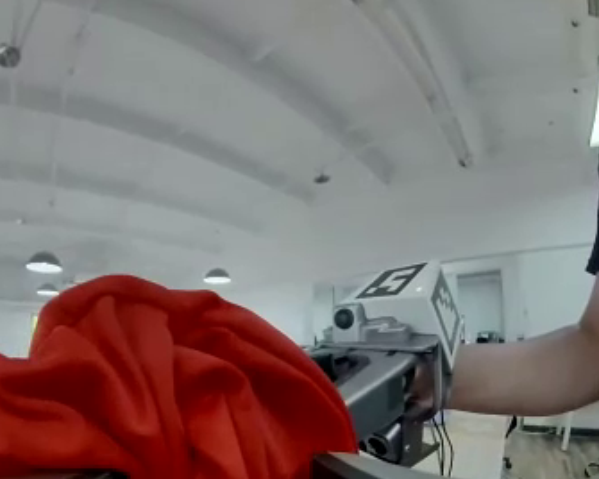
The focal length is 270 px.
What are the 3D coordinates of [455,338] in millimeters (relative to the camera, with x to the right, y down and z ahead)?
(118, 65, 188)

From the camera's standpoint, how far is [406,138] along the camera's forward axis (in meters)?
3.895

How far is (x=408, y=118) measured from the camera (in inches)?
139.19

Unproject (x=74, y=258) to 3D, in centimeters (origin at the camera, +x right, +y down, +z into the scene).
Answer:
(-493.8, 12.2, 475.5)

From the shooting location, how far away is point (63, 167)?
316.6cm

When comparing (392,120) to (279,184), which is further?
(279,184)

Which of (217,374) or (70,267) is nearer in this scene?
(217,374)

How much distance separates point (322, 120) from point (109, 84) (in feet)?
7.972

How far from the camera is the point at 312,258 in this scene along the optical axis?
18.710 feet

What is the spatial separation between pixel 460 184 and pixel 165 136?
433.7cm

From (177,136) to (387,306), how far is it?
13.051 ft

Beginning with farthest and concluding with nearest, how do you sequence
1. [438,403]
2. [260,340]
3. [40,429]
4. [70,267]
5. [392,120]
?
1. [70,267]
2. [392,120]
3. [438,403]
4. [260,340]
5. [40,429]

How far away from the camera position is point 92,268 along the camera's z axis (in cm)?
518.7

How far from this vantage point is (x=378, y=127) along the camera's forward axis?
3728 mm

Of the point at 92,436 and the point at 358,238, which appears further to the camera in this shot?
the point at 358,238

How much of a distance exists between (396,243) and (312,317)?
220.0cm

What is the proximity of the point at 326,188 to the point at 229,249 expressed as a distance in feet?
9.365

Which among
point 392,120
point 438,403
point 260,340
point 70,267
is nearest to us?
point 260,340

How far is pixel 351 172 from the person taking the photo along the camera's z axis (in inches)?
187.30

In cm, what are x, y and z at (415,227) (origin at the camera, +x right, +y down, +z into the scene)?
(195.8, -24.7, 475.1)

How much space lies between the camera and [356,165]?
14.926 ft

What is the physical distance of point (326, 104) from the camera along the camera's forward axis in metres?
3.312

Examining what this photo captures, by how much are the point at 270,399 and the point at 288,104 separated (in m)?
3.281
